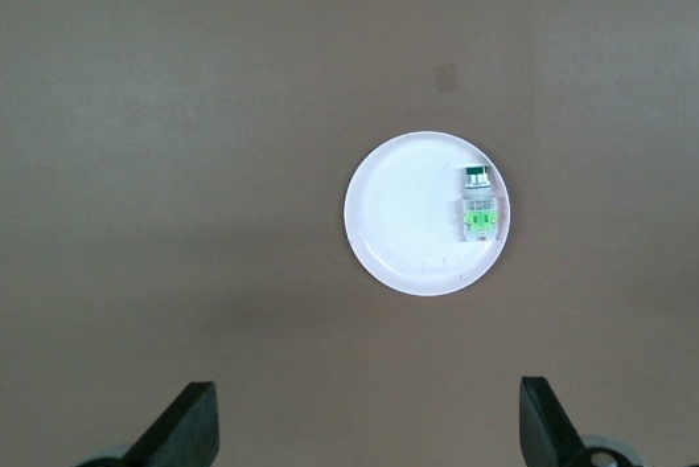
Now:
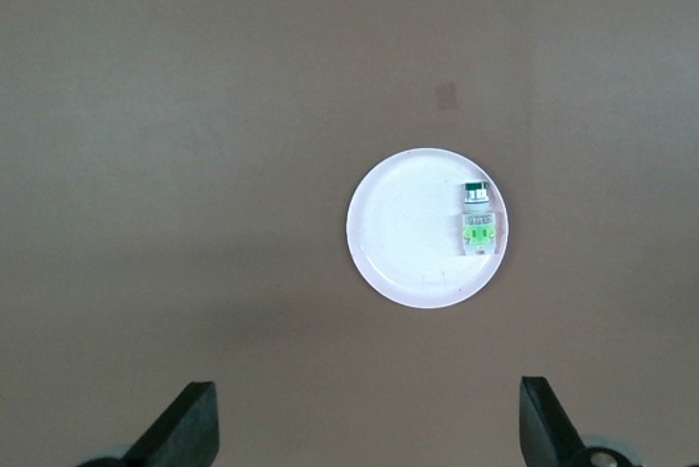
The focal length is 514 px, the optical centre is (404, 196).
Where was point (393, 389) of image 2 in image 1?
[393, 378]
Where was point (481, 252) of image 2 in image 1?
[483, 238]
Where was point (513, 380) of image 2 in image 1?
[515, 370]
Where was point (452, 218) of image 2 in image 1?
[452, 204]
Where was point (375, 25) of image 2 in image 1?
[372, 4]
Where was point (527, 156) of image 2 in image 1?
[530, 139]
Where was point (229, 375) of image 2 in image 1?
[228, 365]
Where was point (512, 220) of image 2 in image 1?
[513, 205]
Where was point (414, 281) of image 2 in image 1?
[413, 268]
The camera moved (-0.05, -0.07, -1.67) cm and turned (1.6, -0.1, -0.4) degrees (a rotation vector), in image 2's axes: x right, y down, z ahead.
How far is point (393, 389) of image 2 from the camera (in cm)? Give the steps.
In image 1: (393, 378)
Lens distortion: small
Corrected for the turn = (393, 378) rotated by (-1.6, 0.1, 0.4) degrees = (392, 394)
Parallax in y = 394 - 389 = 5 px, too small to triangulate
Depth by eye ≈ 62.0 cm
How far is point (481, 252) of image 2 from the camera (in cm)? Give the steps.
In image 1: (483, 238)
Lens distortion: small
Corrected for the turn = (483, 238) rotated by (-1.6, 0.1, 0.4) degrees = (484, 253)
Parallax in x = 484 - 481 = 3 px, too small to triangulate
Depth by eye ≈ 59.1 cm
